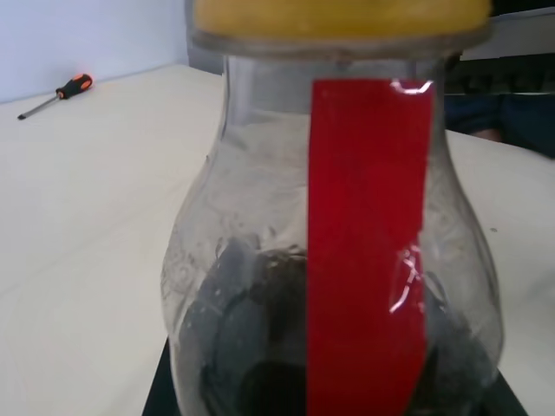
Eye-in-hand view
(1) The surface at (x=16, y=399) and the surface at (x=9, y=250): which one is nearer to the camera?
Solution: the surface at (x=16, y=399)
(2) Please tell me whether the surface at (x=529, y=319) or the surface at (x=228, y=317) is farther from the camera.
Solution: the surface at (x=529, y=319)
(3) What is the distance between the camera and the surface at (x=143, y=205) (centimeters)?
Solution: roughly 35.2 centimetres
(4) Of the surface at (x=11, y=239) and the surface at (x=419, y=192), which is a longer way from the camera?
Solution: the surface at (x=11, y=239)
(5) Can you measure the surface at (x=9, y=250) to the surface at (x=16, y=399) (centimeters)?
Solution: roughly 14.4 centimetres
(6) I'm wondering how far the surface at (x=143, y=205) is from the surface at (x=228, y=317). I need it in centimeters.
Solution: roughly 31.3 centimetres
